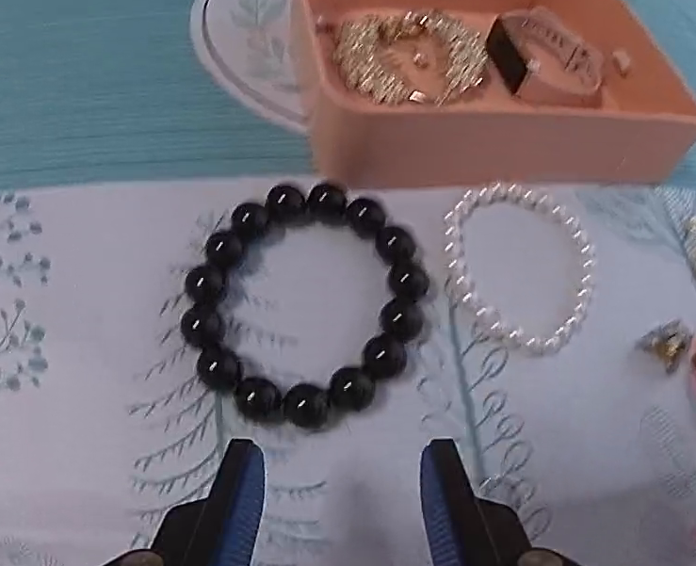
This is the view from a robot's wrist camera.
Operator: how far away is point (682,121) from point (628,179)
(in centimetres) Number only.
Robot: 4.9
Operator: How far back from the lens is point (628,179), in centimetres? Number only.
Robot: 27.7
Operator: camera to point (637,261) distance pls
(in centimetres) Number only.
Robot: 25.7
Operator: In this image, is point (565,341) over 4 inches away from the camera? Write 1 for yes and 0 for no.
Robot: 1
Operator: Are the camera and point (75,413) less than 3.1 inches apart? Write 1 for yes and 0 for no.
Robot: 0
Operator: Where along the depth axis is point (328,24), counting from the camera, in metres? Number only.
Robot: 0.300
